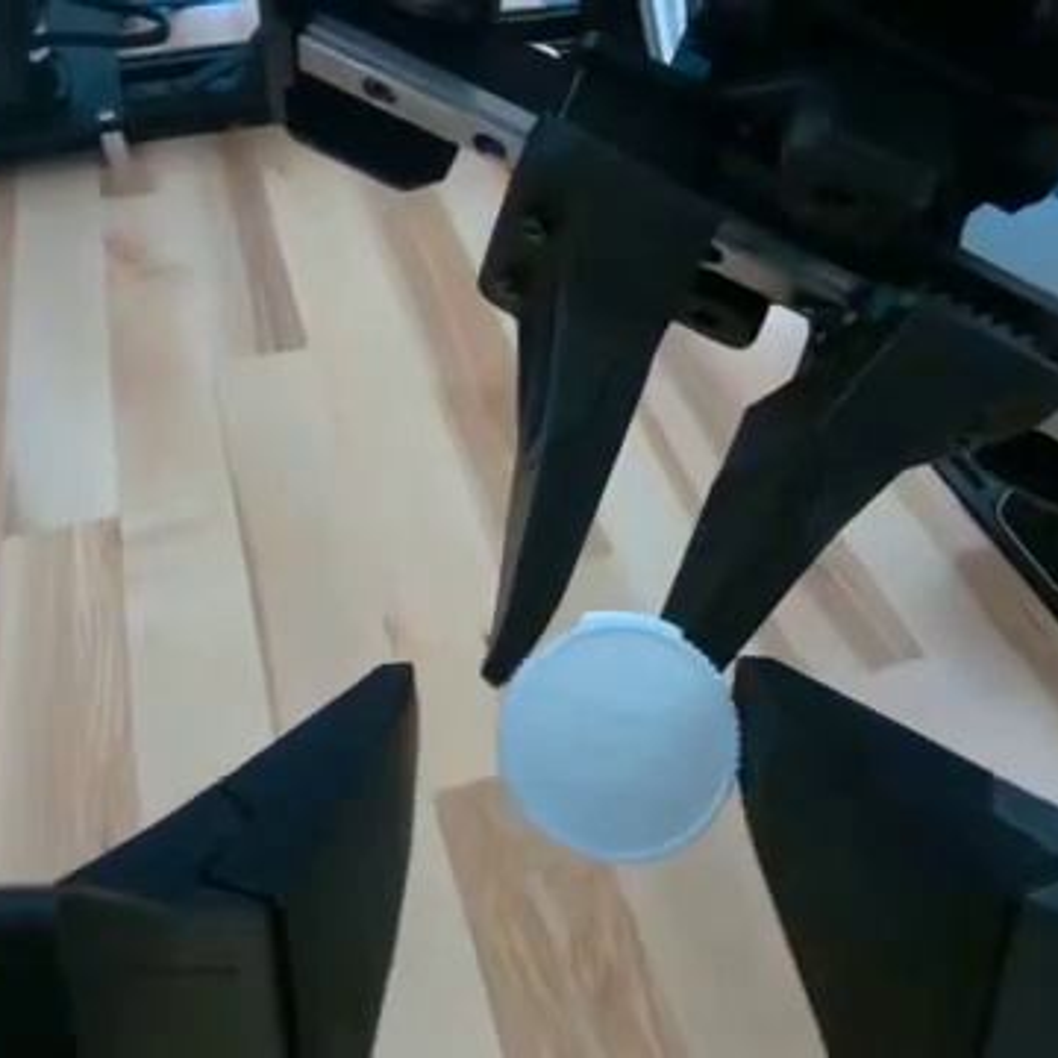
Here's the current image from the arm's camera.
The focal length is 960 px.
Input: How far should the jaws open to grab the white cap at x=615, y=700? (Unit: m) A rough figure will do. Tell me briefly.
Output: The real-world width of the white cap at x=615, y=700 is close to 0.03 m.
